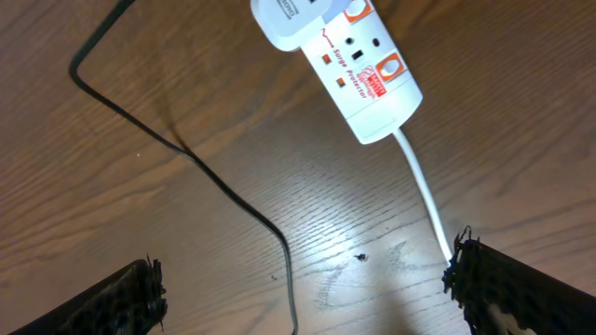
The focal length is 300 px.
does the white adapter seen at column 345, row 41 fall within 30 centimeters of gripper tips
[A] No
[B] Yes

B

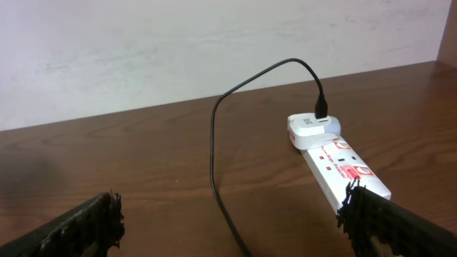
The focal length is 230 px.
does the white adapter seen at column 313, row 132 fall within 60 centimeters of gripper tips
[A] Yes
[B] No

A

